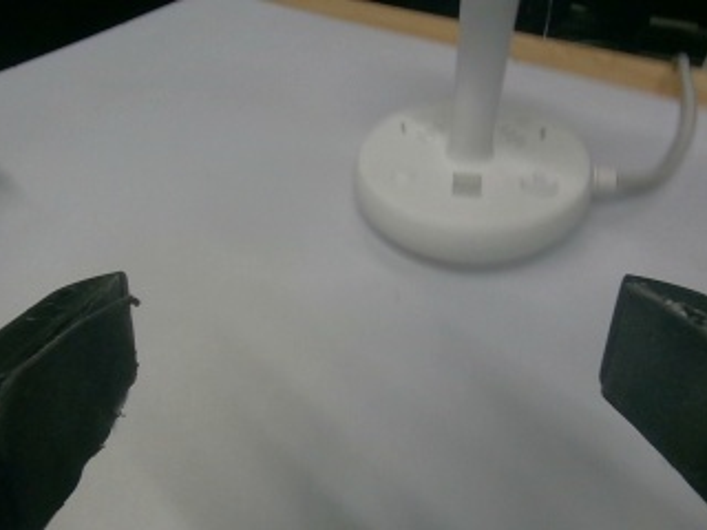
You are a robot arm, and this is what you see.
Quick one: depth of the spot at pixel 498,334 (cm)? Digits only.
21.0
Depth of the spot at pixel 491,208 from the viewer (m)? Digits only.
0.221
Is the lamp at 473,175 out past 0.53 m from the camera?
nope
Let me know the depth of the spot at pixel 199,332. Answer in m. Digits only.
0.216
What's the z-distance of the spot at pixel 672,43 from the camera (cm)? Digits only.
170.3
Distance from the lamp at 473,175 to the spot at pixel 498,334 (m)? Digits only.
0.078
